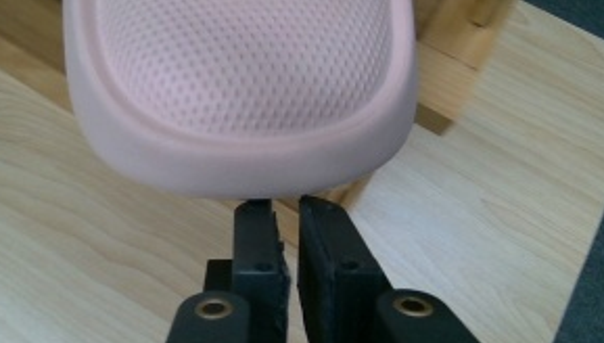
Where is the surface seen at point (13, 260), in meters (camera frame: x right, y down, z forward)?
(-0.192, 0.059, 0.278)

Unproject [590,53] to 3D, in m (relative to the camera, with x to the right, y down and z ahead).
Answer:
(0.234, -0.096, 0.407)

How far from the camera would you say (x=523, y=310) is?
12.45 inches

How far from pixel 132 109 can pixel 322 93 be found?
40 millimetres

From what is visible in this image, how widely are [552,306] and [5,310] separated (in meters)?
0.36

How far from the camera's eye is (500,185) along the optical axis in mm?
350

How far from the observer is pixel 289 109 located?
96mm

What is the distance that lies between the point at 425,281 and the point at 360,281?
254 millimetres

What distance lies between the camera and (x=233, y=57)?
9.6 centimetres

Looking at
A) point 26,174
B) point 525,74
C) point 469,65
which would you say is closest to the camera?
point 469,65

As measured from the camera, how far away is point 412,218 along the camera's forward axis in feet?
1.08

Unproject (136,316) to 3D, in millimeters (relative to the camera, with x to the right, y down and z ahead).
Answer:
(-106, 93, 276)

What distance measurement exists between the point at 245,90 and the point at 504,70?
0.35 m

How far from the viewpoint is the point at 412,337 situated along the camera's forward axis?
0.212ft

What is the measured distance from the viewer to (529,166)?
1.178ft

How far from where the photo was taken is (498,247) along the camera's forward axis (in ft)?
1.08

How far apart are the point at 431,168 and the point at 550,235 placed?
94 millimetres

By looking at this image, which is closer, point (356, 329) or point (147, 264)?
point (356, 329)

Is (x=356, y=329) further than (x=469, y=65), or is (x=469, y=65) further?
(x=469, y=65)

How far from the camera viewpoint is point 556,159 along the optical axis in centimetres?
36.4

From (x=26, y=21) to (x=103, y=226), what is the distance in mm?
184

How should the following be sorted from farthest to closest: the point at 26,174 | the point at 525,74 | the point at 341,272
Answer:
the point at 525,74, the point at 26,174, the point at 341,272

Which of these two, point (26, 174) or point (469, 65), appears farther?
point (26, 174)
